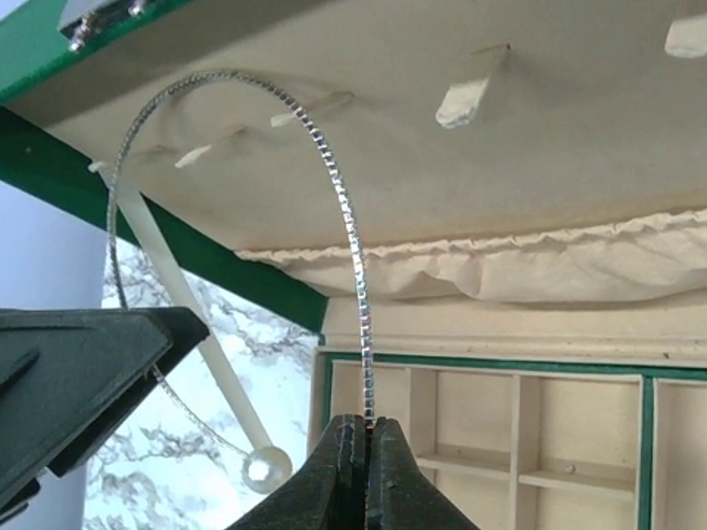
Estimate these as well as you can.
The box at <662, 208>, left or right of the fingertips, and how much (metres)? 0.07 meters to the right.
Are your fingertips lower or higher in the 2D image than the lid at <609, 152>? Lower.
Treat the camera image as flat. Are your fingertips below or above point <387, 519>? Above.
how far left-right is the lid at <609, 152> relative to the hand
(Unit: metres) 0.06 meters to the right.
